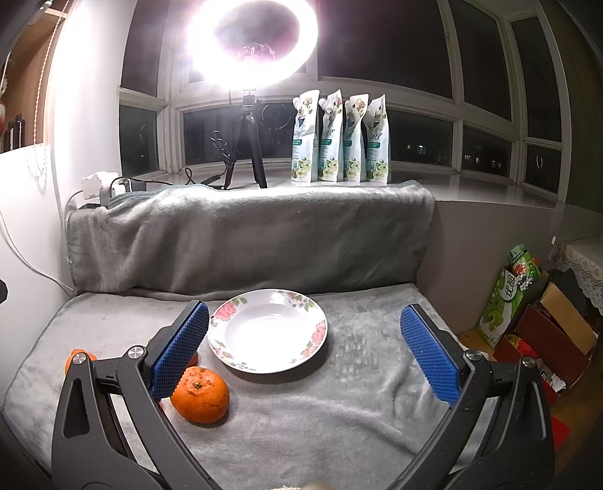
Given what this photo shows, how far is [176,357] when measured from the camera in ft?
0.246

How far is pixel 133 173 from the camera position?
76.2 cm

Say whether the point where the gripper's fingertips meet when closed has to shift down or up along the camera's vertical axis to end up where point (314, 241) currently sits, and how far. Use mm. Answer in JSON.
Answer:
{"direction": "up", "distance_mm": 30}

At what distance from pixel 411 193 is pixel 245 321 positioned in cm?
37.3

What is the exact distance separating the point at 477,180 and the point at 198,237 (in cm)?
150.5

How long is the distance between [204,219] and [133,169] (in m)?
0.718

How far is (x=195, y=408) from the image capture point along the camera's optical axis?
176mm

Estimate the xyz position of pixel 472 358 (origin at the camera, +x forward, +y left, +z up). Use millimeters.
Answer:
(61, -64, -45)

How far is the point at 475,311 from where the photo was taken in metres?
0.548

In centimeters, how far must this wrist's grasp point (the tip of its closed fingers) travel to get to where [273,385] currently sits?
19.7

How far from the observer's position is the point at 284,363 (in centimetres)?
27.0

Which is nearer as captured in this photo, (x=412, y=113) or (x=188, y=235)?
(x=188, y=235)

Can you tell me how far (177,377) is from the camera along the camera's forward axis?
0.240 ft

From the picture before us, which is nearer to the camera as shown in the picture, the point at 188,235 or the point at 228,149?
the point at 188,235

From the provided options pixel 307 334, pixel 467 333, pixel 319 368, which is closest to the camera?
pixel 319 368

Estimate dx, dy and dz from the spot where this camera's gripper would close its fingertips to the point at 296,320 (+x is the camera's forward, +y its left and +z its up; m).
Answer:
(0.226, 0.011, -0.095)

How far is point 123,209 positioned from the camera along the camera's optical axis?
34.2cm

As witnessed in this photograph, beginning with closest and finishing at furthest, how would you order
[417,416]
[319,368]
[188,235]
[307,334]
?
[417,416] < [319,368] < [307,334] < [188,235]

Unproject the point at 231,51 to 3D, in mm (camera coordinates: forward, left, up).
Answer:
(362, 155, 403)

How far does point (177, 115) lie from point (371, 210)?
1.078 m

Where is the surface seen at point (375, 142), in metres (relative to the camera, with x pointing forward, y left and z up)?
(0.520, -0.180, 0.236)

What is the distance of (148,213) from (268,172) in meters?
0.785

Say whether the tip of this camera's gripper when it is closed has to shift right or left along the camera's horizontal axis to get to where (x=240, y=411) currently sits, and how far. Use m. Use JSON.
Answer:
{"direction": "left", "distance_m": 0.075}

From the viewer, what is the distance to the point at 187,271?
0.400 meters

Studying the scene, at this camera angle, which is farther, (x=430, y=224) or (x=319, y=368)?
(x=430, y=224)

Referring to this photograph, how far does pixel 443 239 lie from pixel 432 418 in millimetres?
364

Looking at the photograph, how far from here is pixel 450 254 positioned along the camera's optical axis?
456 mm
